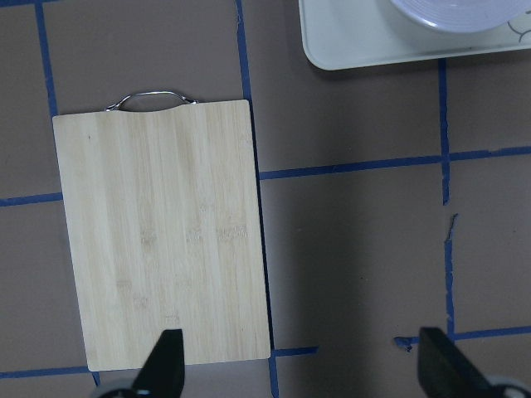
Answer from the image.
- Determine if the round plate at (449, 16) is positioned left of the end effector.
- No.
- Does the TCP fall short of the round plate at (449, 16) after 14 centimeters along its heading?
- Yes.
